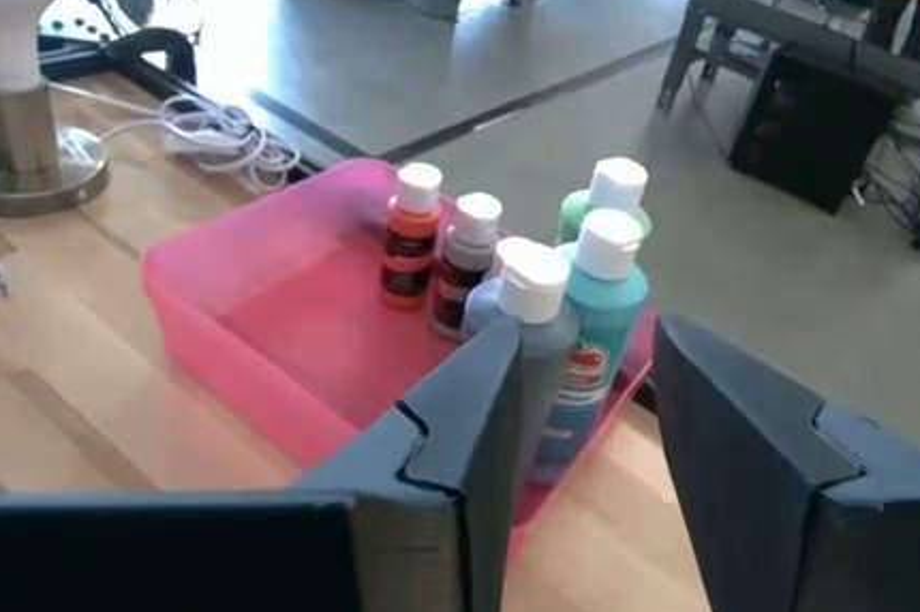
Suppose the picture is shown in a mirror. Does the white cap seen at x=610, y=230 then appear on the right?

No

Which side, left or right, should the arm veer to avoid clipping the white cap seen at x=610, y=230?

Left

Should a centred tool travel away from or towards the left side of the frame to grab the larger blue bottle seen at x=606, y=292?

Away from

